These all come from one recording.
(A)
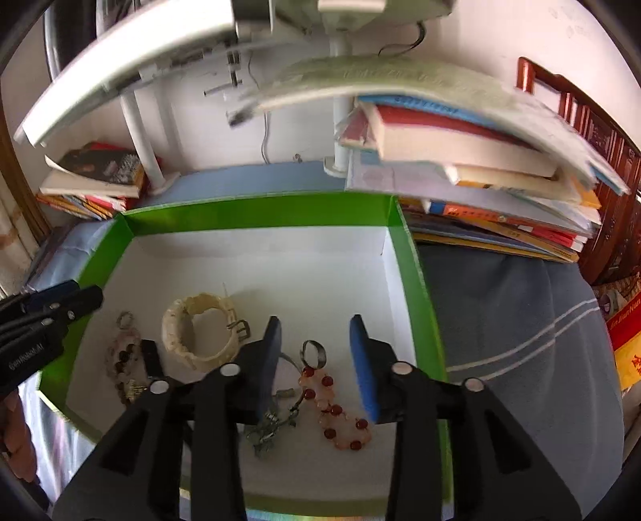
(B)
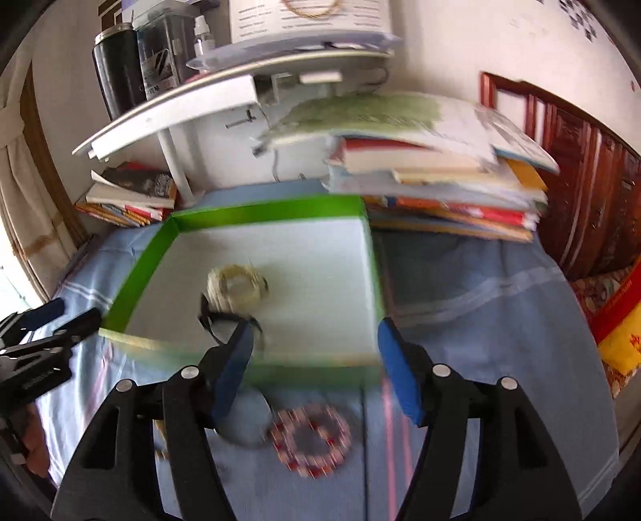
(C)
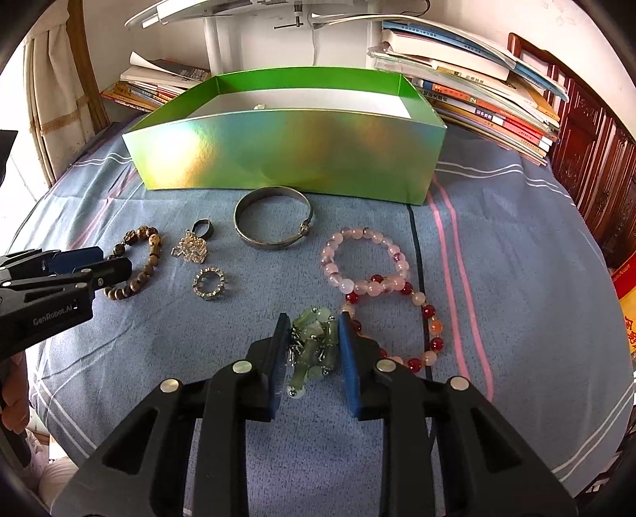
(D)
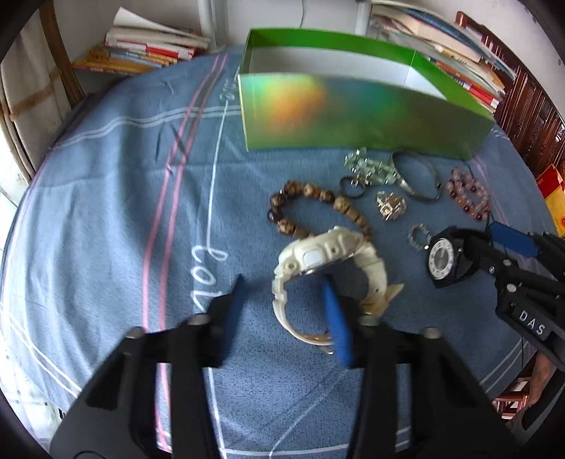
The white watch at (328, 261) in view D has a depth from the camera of 10 cm.
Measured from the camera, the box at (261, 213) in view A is 20 cm away.
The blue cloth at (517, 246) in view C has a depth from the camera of 16 cm.
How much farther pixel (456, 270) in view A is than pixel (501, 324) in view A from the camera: 4 cm.
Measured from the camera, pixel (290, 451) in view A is 13 cm away.
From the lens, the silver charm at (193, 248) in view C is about 15 cm away.
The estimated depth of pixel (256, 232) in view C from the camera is 17 cm.
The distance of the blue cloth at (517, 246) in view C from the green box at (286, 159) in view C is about 21 cm.
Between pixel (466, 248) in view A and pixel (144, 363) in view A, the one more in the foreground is pixel (144, 363) in view A.
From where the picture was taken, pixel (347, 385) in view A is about 16 cm away.
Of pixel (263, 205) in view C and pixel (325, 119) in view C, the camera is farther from pixel (263, 205) in view C.
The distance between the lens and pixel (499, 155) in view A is 13 cm.
